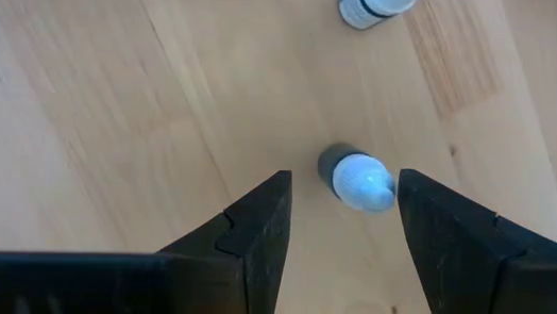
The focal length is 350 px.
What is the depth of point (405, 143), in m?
0.151
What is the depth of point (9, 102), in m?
0.121
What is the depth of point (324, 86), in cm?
14.2
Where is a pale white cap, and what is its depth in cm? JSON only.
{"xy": [363, 181], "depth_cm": 11.7}
